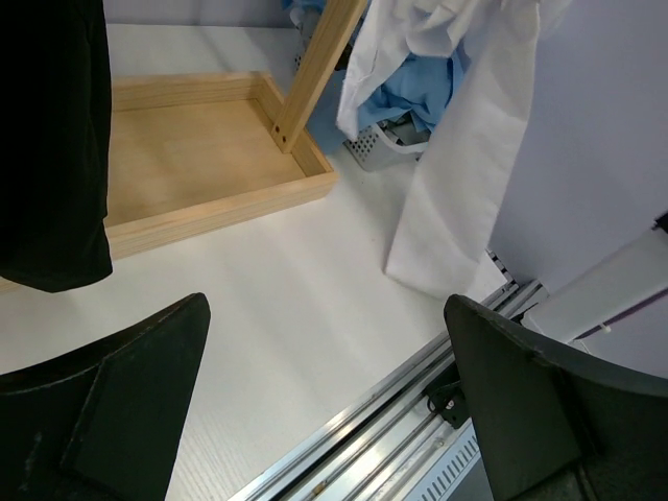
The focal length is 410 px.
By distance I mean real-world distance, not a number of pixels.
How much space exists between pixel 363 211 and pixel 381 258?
0.093 meters

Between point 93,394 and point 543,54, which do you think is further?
point 543,54

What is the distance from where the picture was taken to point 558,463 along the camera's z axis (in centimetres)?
7.9

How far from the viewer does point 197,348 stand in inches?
5.35

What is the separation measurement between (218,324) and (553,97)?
26.20 inches

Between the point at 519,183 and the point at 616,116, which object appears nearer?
the point at 616,116

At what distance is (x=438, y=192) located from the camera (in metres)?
0.609

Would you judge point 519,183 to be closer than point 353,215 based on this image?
No

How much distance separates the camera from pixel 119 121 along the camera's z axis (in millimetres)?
565

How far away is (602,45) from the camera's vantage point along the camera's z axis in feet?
2.071

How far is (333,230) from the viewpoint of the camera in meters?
0.650

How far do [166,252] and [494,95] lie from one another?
45.5 cm

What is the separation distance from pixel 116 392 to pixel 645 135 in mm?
791

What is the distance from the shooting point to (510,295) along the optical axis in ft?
2.600

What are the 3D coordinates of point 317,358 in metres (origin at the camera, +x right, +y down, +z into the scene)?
(-0.023, 0.135, 0.526)

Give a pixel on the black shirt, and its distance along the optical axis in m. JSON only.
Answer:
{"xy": [52, 136], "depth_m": 0.192}

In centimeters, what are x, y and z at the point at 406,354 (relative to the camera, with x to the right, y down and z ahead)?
(10.4, 14.6, 59.5)

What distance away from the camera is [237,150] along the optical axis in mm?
636
